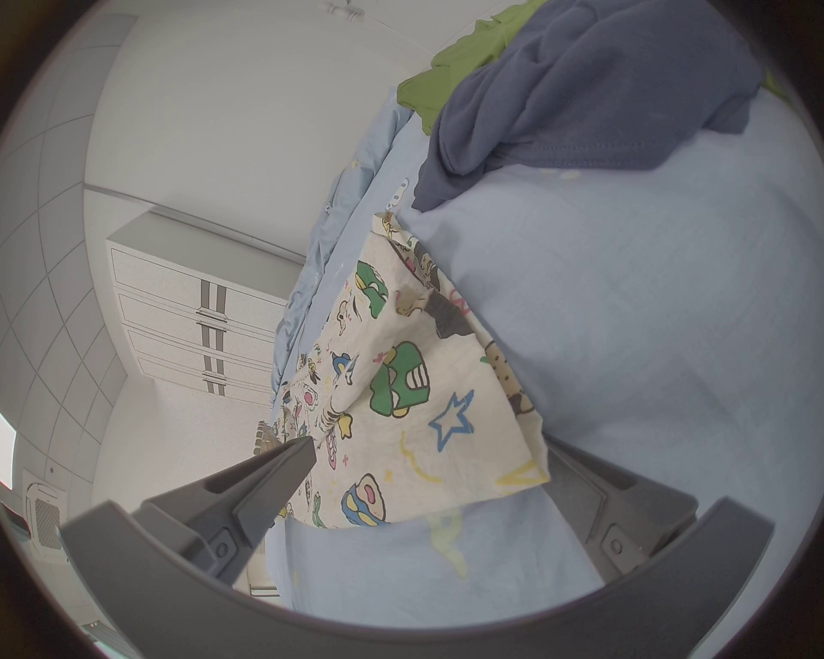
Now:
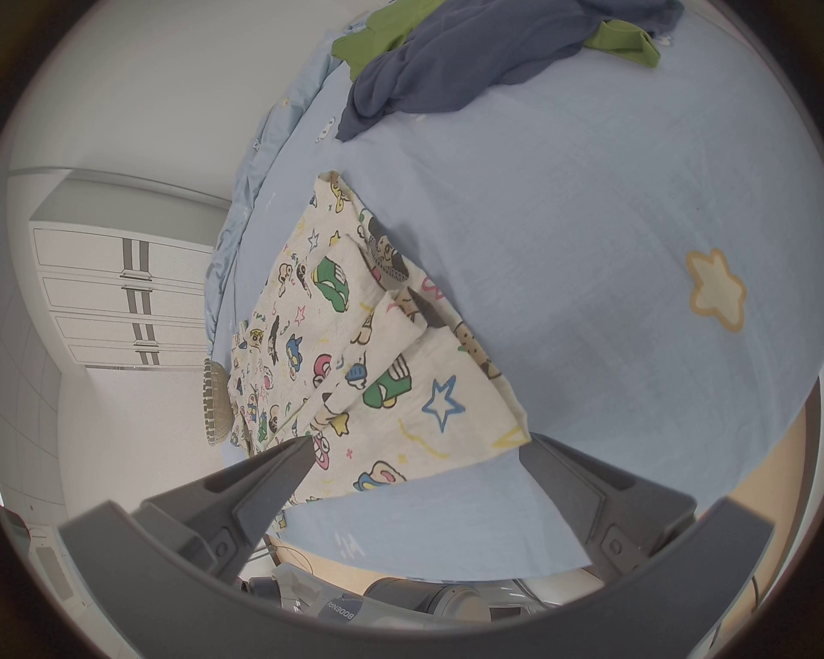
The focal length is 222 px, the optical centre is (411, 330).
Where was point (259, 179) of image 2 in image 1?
[330, 245]
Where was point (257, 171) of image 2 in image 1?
[328, 236]
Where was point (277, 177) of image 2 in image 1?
[346, 246]
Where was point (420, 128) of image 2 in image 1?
[576, 198]
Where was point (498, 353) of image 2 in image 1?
moved
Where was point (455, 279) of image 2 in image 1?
moved
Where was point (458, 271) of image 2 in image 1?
moved
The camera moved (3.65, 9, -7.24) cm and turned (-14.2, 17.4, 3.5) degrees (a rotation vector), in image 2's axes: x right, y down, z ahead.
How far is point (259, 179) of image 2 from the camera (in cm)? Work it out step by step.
In image 1: (330, 245)
Lens distortion: too large to triangulate
Depth by eye ≈ 51.4 cm
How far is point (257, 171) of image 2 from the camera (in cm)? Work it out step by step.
In image 1: (328, 236)
Lens distortion: too large to triangulate
Depth by eye ≈ 50.4 cm
